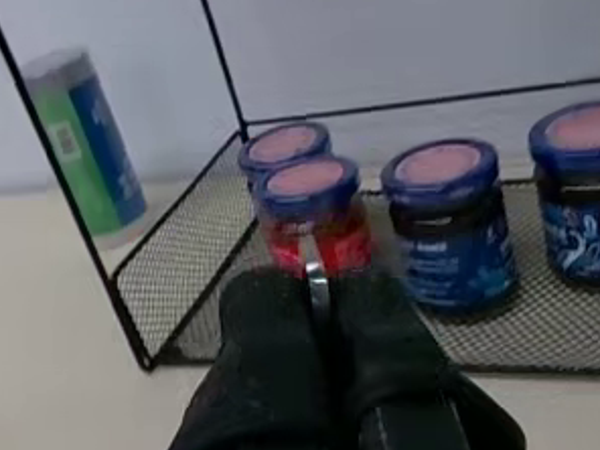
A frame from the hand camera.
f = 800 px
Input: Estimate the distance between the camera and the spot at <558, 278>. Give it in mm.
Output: Around 426 millimeters
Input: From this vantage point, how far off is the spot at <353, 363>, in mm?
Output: Around 77 millimeters
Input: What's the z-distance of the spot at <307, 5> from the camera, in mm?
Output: Around 564 millimeters
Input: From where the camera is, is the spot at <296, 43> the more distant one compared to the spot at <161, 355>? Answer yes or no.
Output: Yes
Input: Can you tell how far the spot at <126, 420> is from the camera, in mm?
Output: Around 419 millimeters
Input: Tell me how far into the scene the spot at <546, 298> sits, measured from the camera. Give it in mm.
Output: Around 418 millimeters
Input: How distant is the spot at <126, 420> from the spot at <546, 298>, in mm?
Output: Around 229 millimeters
